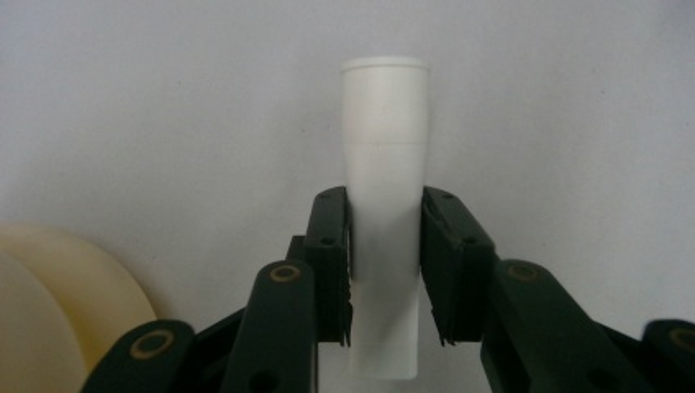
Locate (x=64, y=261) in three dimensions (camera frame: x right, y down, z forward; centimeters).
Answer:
(-8.0, 1.8, 10.0)

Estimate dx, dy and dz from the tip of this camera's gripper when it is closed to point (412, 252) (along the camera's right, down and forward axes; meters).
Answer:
(0.007, 0.007, -0.020)

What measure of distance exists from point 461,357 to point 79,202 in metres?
0.15

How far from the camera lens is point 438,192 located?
98 millimetres

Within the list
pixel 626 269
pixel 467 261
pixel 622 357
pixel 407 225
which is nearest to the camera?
pixel 622 357

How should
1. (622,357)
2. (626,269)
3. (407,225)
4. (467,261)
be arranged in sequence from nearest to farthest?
(622,357) < (467,261) < (407,225) < (626,269)

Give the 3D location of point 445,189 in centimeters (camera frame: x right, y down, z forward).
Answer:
(3.5, -0.3, 12.9)

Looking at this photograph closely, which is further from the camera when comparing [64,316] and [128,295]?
[128,295]

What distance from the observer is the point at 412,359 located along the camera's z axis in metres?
0.10

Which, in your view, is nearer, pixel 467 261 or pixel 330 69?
pixel 467 261

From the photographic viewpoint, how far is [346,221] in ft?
0.30

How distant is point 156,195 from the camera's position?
13.0cm

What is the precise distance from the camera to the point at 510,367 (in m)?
0.06

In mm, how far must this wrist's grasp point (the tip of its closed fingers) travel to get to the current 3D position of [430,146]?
37

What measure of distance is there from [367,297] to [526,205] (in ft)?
0.24

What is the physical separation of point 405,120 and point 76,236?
0.371 ft

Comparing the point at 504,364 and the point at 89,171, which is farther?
the point at 89,171

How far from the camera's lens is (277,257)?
126 millimetres

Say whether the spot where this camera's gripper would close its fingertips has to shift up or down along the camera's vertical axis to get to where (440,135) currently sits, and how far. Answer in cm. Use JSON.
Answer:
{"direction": "up", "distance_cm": 3.0}

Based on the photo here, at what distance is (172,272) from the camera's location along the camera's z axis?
12.7cm

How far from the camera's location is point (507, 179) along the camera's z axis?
0.13 meters

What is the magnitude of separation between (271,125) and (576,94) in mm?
115

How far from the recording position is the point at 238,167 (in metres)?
0.13

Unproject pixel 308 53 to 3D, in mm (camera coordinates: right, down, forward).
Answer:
(-15, -55, 137)

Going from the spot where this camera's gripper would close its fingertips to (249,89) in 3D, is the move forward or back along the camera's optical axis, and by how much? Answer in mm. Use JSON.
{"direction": "forward", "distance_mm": 22}

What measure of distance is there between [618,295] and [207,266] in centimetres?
14.5

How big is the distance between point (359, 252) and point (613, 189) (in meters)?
0.10
